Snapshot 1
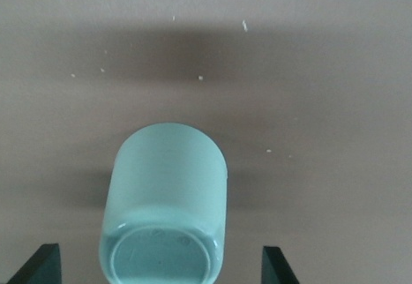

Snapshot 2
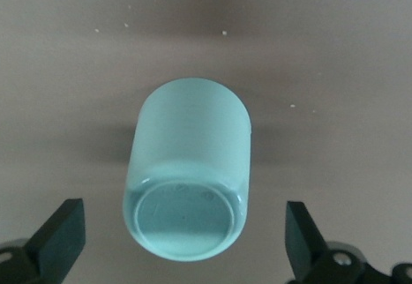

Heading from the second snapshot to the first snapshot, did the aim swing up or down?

up

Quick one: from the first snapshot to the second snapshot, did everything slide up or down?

up

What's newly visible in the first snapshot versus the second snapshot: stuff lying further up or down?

up

